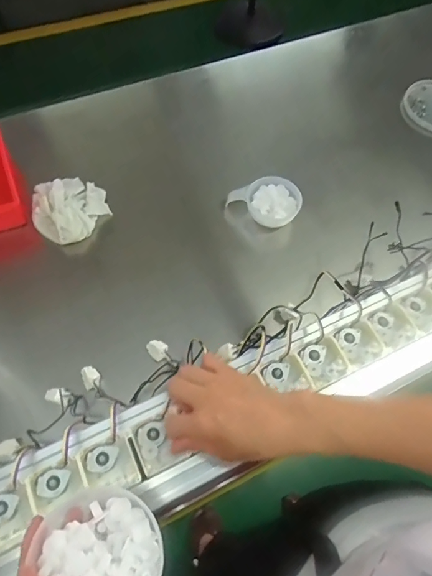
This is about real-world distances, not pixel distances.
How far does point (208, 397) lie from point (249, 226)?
17.68 inches

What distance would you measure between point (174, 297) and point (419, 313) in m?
1.130

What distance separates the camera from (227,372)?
1.364ft

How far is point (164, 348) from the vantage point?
0.601 m

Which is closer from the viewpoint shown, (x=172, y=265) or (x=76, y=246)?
(x=76, y=246)

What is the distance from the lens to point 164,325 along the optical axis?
1.572 metres

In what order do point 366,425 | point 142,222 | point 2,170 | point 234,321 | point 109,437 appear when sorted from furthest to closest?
1. point 234,321
2. point 142,222
3. point 2,170
4. point 109,437
5. point 366,425

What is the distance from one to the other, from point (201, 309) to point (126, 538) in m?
1.281

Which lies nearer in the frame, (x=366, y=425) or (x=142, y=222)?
(x=366, y=425)

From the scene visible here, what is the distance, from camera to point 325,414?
1.191 ft

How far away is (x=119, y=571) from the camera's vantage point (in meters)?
0.292

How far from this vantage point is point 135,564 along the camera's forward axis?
0.970ft

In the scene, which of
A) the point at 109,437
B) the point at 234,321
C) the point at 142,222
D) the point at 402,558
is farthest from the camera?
the point at 234,321

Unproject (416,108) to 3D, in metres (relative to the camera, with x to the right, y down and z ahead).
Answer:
(0.456, -0.409, 0.934)

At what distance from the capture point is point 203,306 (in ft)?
5.186

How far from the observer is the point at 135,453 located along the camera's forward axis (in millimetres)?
418

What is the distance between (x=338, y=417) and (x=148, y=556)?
0.188 meters

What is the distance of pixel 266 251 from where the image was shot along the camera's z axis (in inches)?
33.48

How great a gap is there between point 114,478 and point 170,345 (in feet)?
3.908

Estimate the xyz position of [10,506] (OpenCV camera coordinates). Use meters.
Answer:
(-0.197, 0.209, 0.392)

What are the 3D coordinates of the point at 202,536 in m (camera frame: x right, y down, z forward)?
(-0.036, 0.667, 1.101)

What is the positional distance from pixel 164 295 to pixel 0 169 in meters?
0.926

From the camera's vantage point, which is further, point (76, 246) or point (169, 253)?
point (169, 253)
